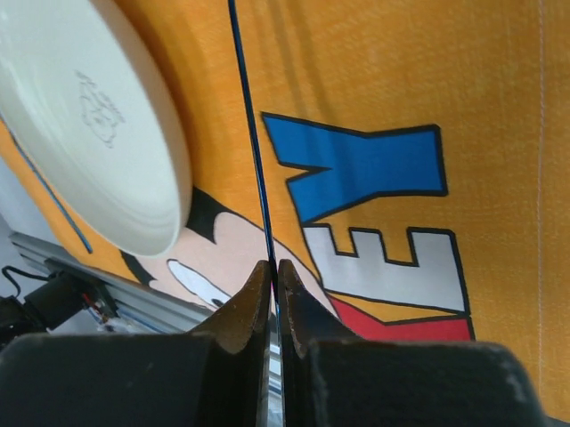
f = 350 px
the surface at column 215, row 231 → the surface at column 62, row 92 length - 144 mm
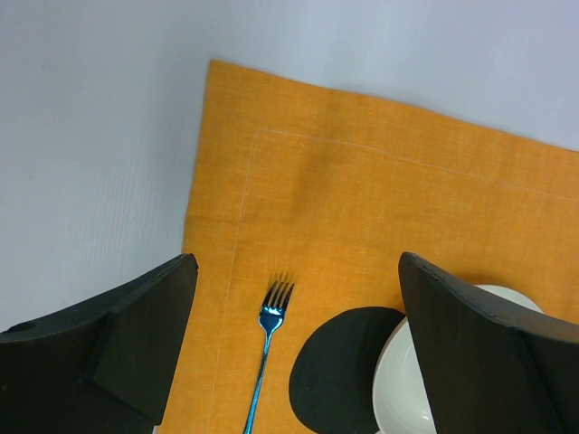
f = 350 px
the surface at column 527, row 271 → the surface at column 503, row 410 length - 350 mm
